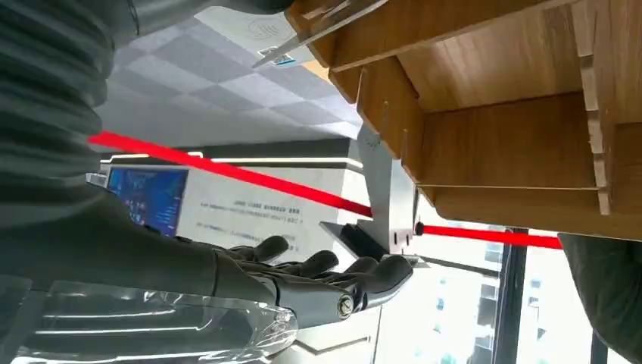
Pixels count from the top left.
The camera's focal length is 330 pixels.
Give me the depth of the tray wall located at (493, 145). Use a full sentence. It may not be in the frame, in which case answer 'none'.
Answer: The distance from the camera to the tray wall located at (493, 145) is 0.19 m.
